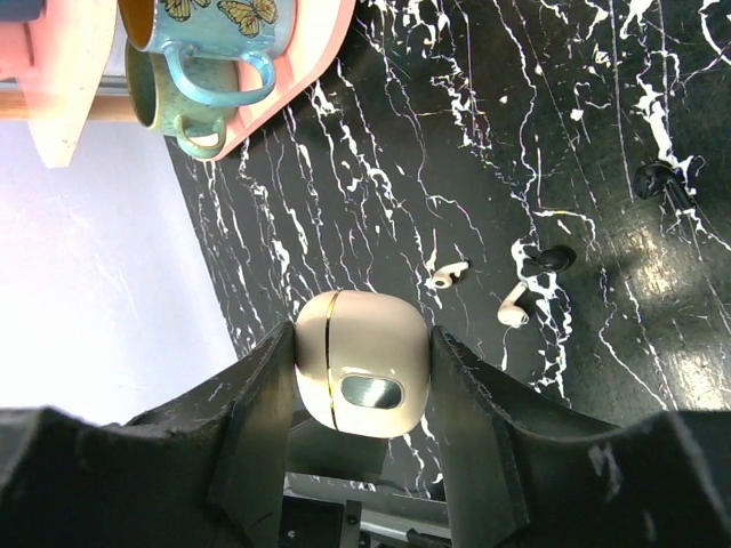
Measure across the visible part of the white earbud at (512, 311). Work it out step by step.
True span ≈ 2.5 cm
Opposite edges: (511, 290), (513, 327)
Span in the image = √((513 - 511)² + (327 - 290)²) = 37 px
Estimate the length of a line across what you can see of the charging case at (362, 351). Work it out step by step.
True span ≈ 4.8 cm
Opposite edges: (362, 292), (362, 434)
Span in the image = 434 - 292 = 142 px
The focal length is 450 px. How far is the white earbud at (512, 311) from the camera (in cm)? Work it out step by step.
Distance = focal length · true span / span in the image = 450 · 2.5 / 37 = 30.4 cm
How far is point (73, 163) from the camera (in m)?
0.674
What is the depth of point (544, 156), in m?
0.271
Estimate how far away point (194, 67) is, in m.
0.414
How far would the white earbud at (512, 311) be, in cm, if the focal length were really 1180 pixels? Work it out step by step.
Distance = focal length · true span / span in the image = 1180 · 2.5 / 37 = 79.7 cm
